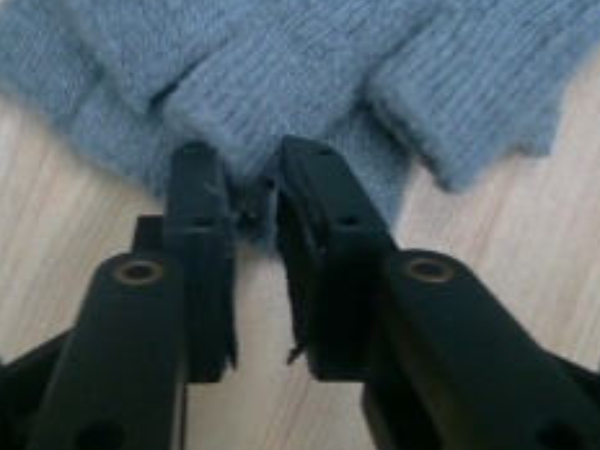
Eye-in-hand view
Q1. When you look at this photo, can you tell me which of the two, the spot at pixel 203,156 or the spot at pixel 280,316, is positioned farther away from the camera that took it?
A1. spot at pixel 280,316

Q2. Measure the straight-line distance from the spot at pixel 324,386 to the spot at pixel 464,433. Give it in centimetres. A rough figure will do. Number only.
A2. 7

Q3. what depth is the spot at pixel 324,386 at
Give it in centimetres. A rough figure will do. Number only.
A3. 13

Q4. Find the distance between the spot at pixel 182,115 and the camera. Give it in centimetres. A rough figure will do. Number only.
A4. 9

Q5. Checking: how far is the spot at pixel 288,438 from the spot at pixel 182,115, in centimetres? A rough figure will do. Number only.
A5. 7

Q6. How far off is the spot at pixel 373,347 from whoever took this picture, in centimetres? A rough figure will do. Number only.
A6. 8

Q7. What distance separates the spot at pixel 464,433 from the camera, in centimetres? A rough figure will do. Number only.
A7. 6

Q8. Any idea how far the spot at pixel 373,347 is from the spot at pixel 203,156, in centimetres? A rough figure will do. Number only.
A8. 4

